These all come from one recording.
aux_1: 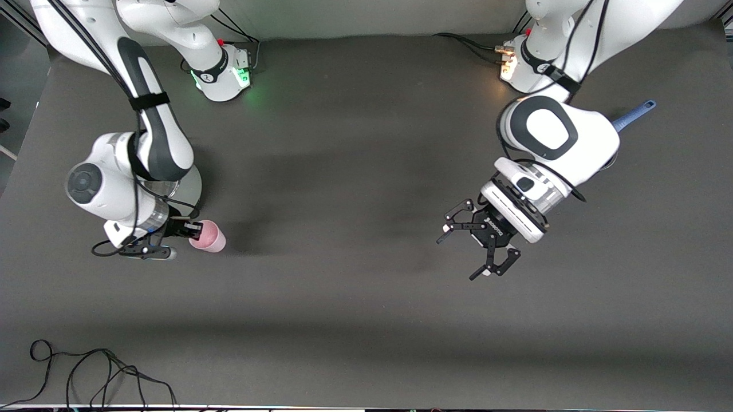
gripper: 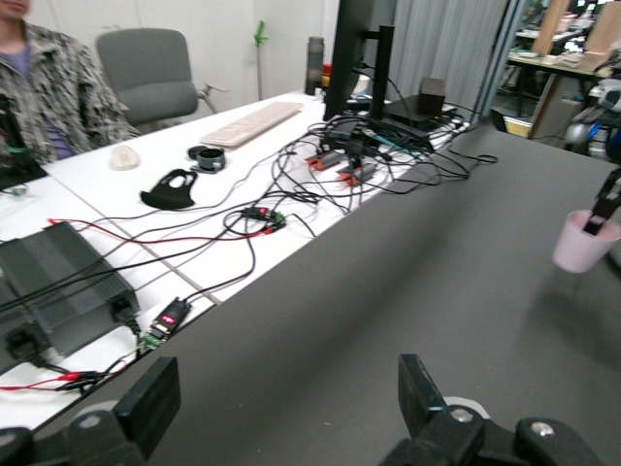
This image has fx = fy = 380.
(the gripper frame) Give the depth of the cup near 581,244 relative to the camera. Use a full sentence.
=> The z-distance from the camera to the cup near 581,244 is 57.5 centimetres.
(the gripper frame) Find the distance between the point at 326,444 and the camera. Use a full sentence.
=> The estimated depth of the point at 326,444 from the camera is 44.1 centimetres.
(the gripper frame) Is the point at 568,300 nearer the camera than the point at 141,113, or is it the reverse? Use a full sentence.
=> Between the point at 568,300 and the point at 141,113, the one that comes first in depth is the point at 568,300.
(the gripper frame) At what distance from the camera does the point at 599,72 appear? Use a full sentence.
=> In camera coordinates, the point at 599,72 has a depth of 216.6 centimetres.
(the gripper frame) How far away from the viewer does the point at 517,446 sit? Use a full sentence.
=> The point at 517,446 sits 9.7 centimetres from the camera.
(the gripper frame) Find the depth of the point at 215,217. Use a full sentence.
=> The point at 215,217 is at a depth of 80.0 centimetres.
